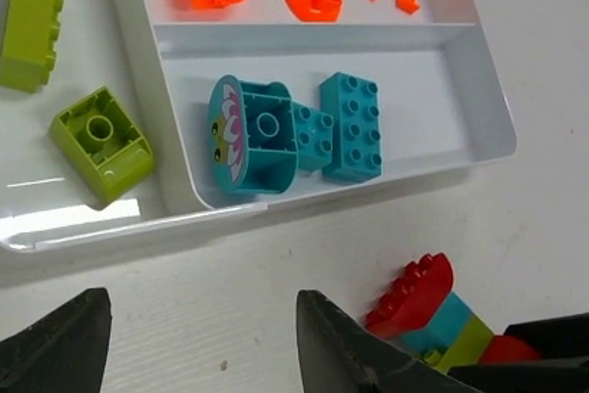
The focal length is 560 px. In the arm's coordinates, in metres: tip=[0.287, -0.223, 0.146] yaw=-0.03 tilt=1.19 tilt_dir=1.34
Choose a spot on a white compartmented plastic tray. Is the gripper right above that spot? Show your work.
White compartmented plastic tray: pixel (131, 228)
Going straight down, the gripper lands at: (94, 339)
Offset right in the image ≈ 0.003 m
Offset up in the image ≈ 0.045 m
Image right, in the arm's axes = (cos(yaw), sin(yaw)) = (cos(-0.03), sin(-0.03)) = (1.000, -0.030)
Image up, in the arm's axes = (-sin(yaw), cos(yaw)) = (0.030, 1.000)
Move = offset right × image right + offset up × image up = 0.003 × (1.000, -0.030) + 0.045 × (0.030, 1.000) = (0.004, 0.045) m
Goal = tip + move = (0.287, -0.223) + (0.004, 0.045) = (0.291, -0.178) m
Length of the move = √(0.004² + 0.045²) = 0.045 m
Lined up (within 0.02 m)? 0.045 ≥ 0.02, so no
